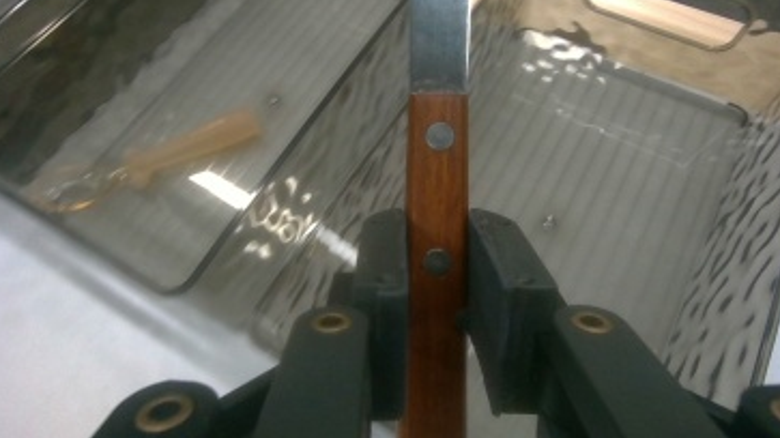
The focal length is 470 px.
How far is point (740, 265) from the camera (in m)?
0.194
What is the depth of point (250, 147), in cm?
28.2
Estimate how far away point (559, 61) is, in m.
0.298
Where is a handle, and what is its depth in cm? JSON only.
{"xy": [233, 129], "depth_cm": 27.0}
